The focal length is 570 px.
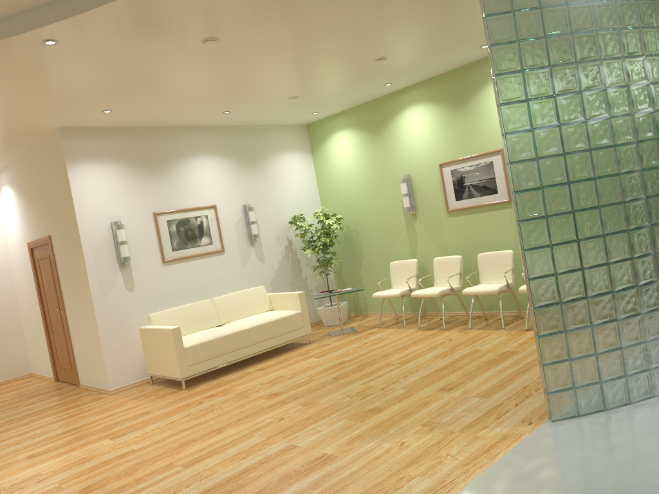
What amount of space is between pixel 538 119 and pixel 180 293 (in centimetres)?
551

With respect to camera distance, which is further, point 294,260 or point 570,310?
point 294,260

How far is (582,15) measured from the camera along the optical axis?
3.91 metres

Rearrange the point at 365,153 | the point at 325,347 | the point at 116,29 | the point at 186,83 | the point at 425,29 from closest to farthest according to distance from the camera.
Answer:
the point at 116,29 → the point at 425,29 → the point at 186,83 → the point at 325,347 → the point at 365,153

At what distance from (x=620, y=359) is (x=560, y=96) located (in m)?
1.87

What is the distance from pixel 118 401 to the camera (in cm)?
669

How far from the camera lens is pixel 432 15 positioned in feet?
17.4

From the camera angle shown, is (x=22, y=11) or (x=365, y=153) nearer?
(x=22, y=11)

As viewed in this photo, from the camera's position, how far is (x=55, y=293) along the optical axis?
799 centimetres

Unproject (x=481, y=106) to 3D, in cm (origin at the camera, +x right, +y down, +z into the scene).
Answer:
(197, -182, 739)

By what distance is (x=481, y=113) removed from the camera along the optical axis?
741cm

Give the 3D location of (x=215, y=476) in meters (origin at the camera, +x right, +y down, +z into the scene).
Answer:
(-0.81, 1.62, 4.03)

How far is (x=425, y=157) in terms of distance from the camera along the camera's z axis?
814 cm

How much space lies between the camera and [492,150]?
7.36 m

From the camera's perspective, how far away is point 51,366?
864 cm

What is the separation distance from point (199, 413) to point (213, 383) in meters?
1.10

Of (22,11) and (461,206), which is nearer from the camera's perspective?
(22,11)

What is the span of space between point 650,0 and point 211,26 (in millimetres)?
3304

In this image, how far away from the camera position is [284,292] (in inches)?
359

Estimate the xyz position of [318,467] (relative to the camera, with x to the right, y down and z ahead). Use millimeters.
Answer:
(-72, 1494, 3869)

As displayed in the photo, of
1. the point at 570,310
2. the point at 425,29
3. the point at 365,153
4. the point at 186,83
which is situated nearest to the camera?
the point at 570,310

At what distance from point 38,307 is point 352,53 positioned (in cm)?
608

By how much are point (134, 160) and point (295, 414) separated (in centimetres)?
430
